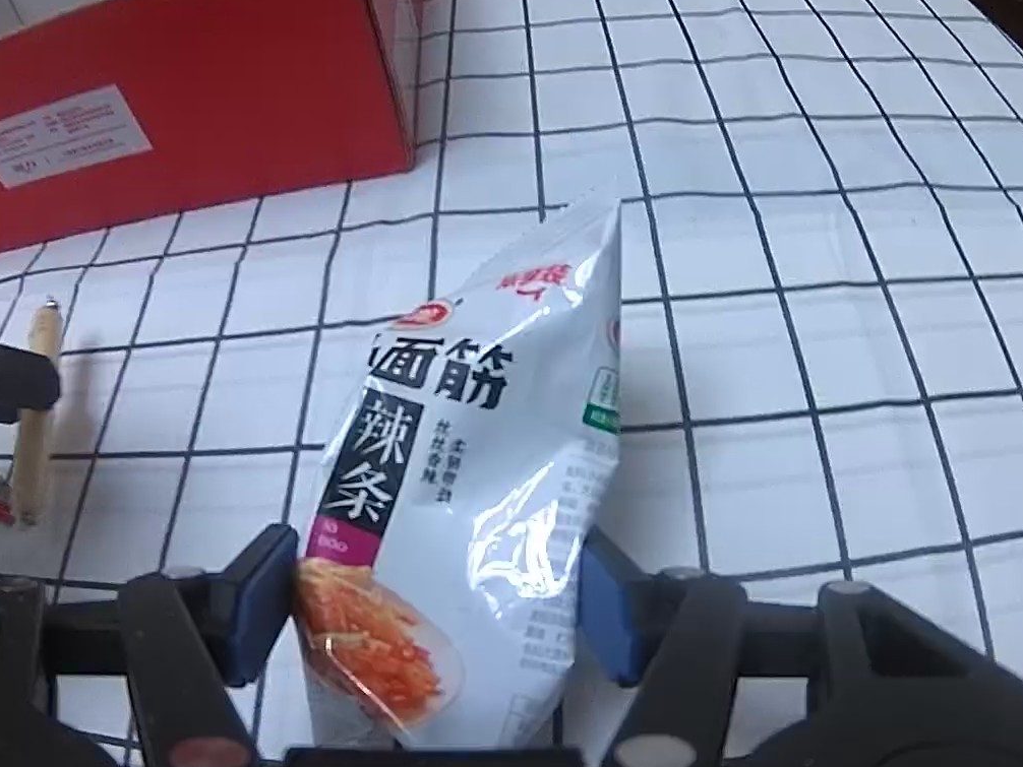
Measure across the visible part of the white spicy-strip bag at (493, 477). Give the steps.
Real size ≈ 5.0 cm
Opposite edges: (333, 441), (599, 501)
Size in pixels = √((599 − 333)² + (501 − 441)²) = 273 px
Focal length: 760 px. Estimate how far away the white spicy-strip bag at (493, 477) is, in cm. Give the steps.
Distance from the camera = focal length × real size / size in pixels = 760 × 5.0 / 273 = 13.9 cm
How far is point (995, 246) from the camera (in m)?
0.218
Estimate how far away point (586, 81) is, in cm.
31.1
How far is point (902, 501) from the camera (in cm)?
17.6
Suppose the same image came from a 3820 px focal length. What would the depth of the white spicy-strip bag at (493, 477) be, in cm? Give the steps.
Distance from the camera = focal length × real size / size in pixels = 3820 × 5.0 / 273 = 70.0 cm
